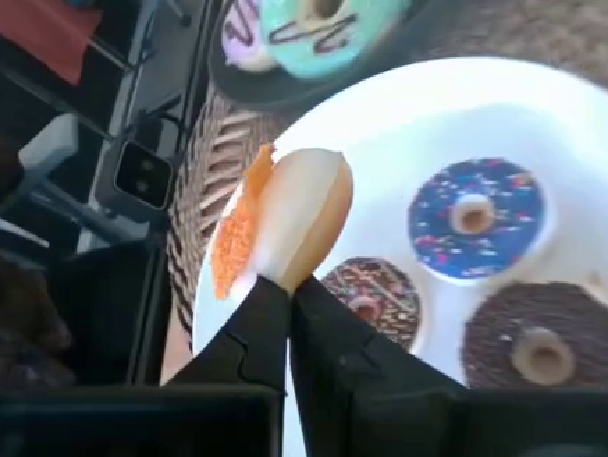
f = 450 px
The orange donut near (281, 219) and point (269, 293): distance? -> Roughly 24 mm.
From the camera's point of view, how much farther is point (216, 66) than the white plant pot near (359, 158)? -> I don't see a white plant pot.
